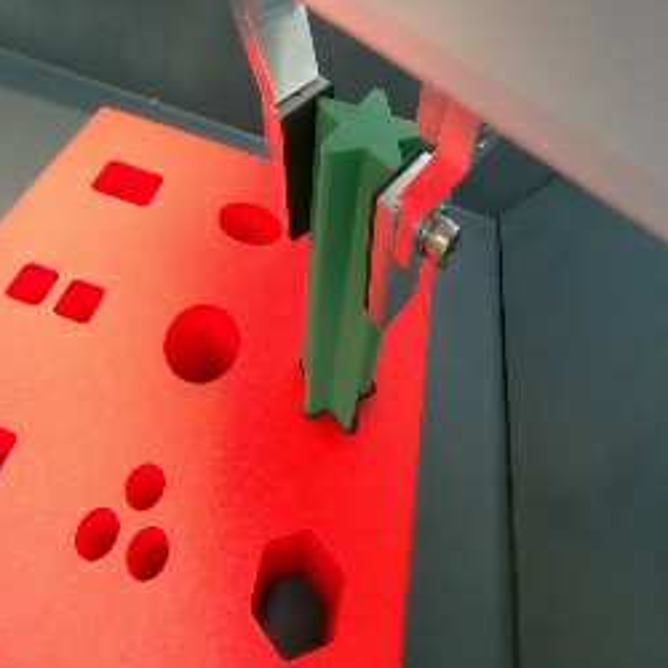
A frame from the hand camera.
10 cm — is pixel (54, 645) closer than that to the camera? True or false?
false
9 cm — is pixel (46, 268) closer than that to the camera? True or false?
false
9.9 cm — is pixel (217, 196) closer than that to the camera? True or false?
false
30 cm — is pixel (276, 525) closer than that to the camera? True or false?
true
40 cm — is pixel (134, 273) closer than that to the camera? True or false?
true
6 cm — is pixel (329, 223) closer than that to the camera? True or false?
false
